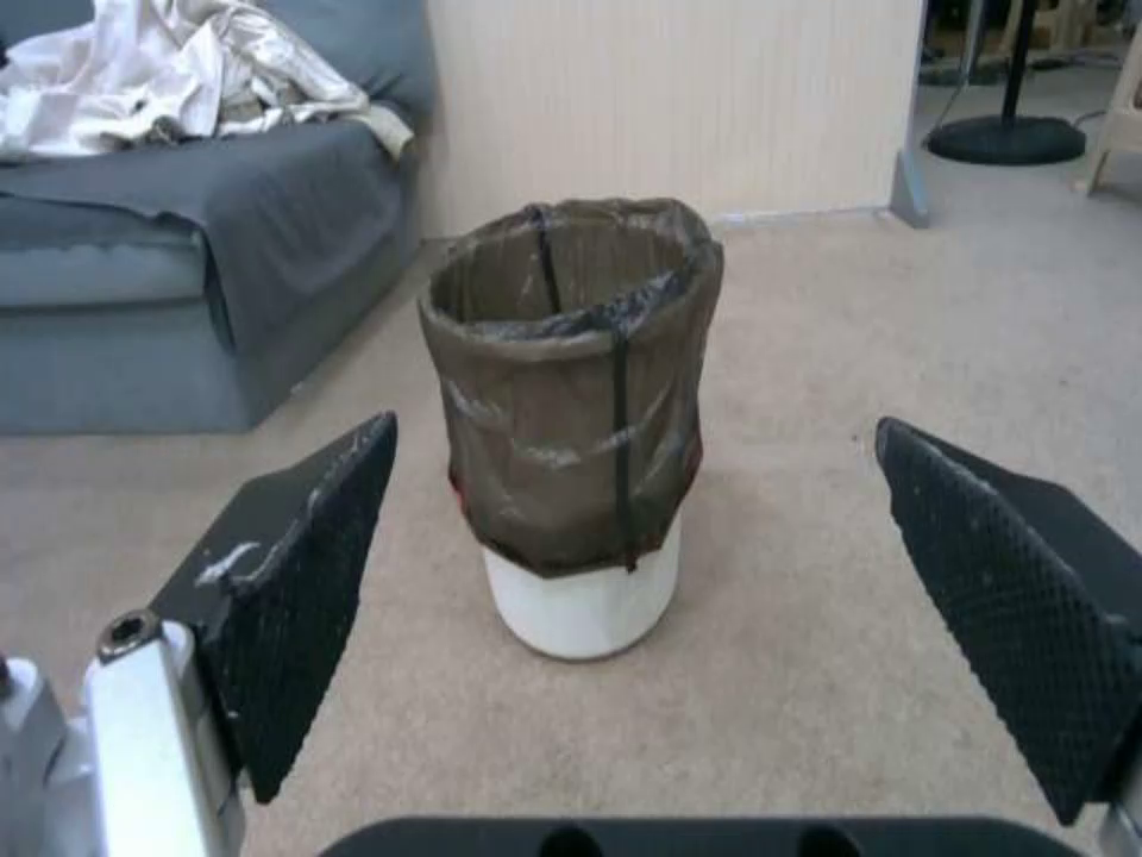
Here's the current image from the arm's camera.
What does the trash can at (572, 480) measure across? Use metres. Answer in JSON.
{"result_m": 0.208}
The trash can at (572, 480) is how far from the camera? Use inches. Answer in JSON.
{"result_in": 17.0}
